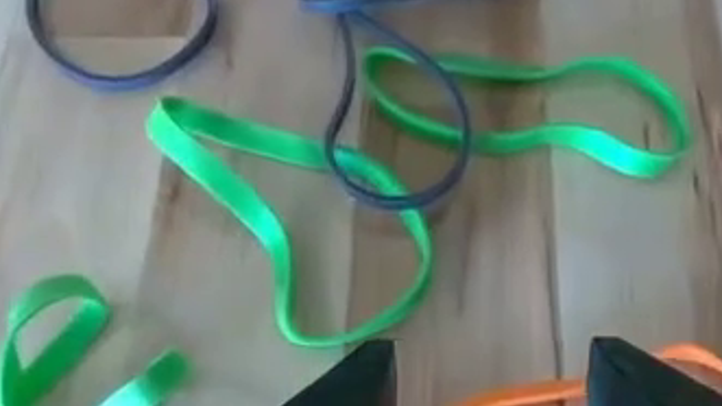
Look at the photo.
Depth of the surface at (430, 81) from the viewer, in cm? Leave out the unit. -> 16.9
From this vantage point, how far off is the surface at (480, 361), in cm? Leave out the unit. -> 13.7
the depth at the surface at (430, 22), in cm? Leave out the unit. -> 17.7
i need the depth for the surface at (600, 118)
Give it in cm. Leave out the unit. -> 16.0
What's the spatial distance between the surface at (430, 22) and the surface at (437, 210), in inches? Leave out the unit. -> 2.0
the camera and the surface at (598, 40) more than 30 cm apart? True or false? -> false
